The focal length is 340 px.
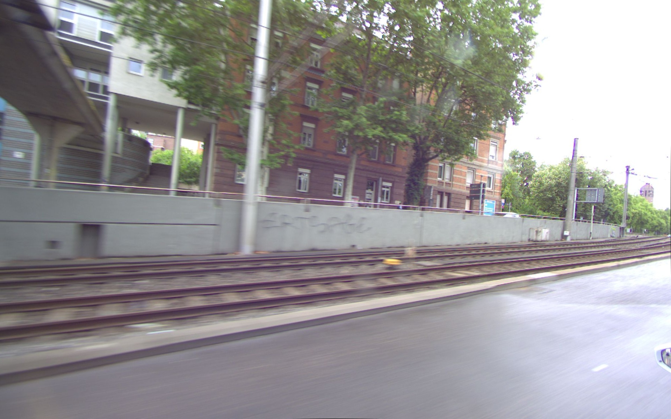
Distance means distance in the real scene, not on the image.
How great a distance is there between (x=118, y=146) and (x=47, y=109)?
26.3 feet

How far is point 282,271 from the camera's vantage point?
342 inches

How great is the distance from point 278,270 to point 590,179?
75.6 metres

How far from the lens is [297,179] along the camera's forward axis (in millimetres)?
36627

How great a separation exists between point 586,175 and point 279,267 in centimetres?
7360

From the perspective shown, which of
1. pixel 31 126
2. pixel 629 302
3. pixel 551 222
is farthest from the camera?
pixel 551 222

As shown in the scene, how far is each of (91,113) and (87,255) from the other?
12411 mm

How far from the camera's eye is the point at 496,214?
836 inches

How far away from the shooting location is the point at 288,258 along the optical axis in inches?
440

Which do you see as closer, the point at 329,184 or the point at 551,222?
the point at 551,222

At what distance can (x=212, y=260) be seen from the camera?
9.92 m

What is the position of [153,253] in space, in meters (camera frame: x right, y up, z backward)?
(-5.73, -1.24, -10.72)

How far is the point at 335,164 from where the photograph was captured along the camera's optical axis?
102ft

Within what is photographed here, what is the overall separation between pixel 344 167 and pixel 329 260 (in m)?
21.8

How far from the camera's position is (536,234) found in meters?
23.9

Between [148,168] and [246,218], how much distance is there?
24.1 m

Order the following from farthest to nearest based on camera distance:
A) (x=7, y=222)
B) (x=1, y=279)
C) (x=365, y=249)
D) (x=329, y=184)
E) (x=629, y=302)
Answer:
(x=329, y=184) → (x=365, y=249) → (x=7, y=222) → (x=1, y=279) → (x=629, y=302)

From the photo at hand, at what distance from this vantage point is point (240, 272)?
27.7 feet

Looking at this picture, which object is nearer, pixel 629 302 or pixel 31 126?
pixel 629 302

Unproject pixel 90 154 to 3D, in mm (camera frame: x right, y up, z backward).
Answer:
(-17377, 3853, -24169)

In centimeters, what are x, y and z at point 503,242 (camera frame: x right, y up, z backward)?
(883, -156, -1841)

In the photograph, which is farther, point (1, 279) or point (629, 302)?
point (1, 279)

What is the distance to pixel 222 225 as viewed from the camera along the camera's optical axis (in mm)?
11861
